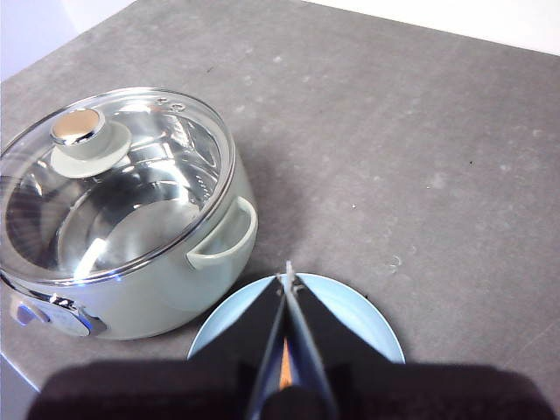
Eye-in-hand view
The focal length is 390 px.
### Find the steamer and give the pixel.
column 167, row 290

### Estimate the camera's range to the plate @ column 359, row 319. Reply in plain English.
Approximately 391 mm.

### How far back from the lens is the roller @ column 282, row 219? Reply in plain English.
I can't tell, because I don't see any roller.

